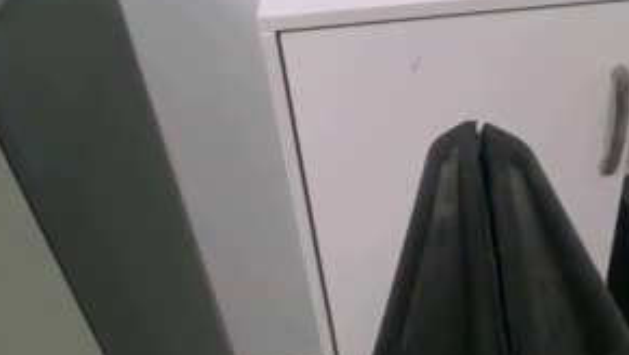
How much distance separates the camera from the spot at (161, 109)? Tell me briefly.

Close to 87.8 cm.

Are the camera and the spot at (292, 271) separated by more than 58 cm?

yes

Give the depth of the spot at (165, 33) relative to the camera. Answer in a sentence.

The spot at (165, 33) sits about 81.5 cm away.

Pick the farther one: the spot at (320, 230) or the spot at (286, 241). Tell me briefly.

Looks like the spot at (286, 241).

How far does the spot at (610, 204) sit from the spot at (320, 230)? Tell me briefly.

Approximately 24.9 cm.

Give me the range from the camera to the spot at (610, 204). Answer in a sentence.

It's roughly 57.5 cm from the lens.

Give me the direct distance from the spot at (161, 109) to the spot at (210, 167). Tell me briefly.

Somewhere around 10.0 cm.

